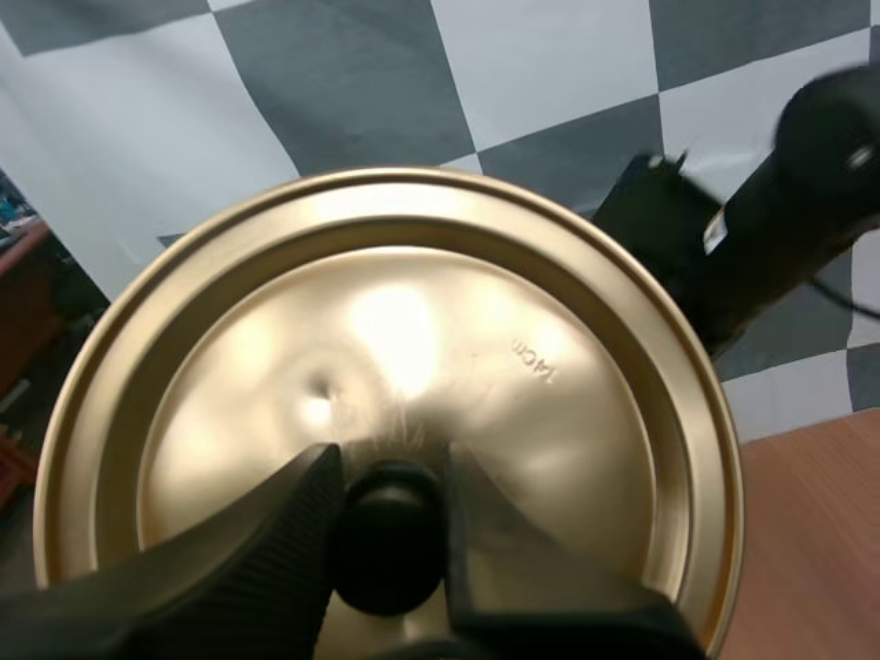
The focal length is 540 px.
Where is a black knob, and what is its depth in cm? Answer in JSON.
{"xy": [387, 543], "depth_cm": 11.1}
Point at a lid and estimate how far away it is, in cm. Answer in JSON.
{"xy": [380, 312], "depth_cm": 14.8}
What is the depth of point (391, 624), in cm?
12.7
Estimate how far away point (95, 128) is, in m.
0.434
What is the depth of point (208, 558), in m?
0.070
